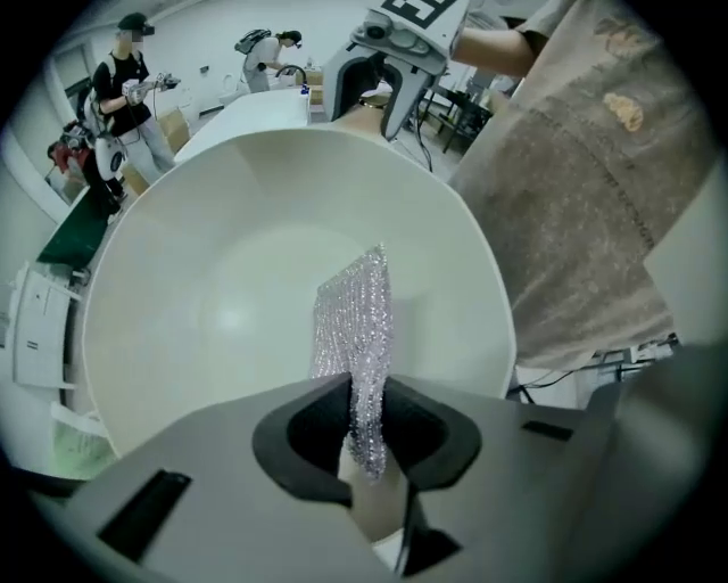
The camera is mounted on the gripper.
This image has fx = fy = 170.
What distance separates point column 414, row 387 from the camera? Maybe 80 mm.
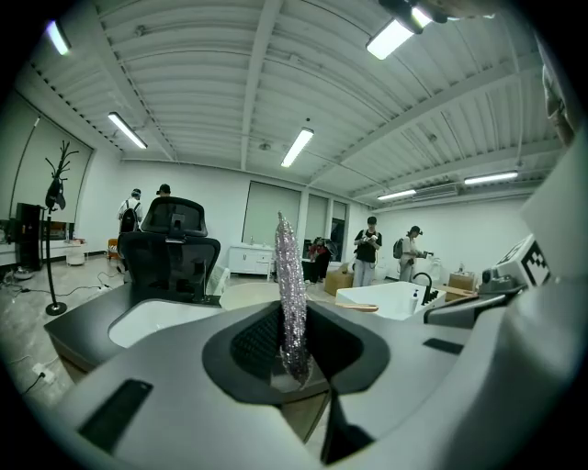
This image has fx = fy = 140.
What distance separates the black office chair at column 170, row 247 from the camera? Maybe 534 mm.
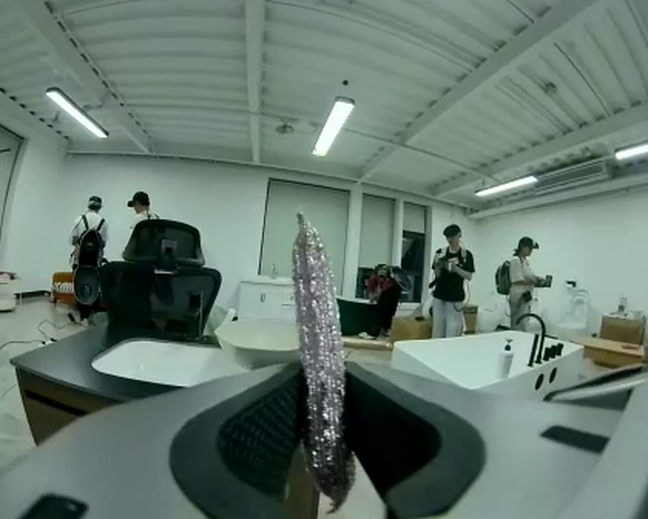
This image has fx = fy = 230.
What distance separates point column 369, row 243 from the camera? Maybe 4425 mm.
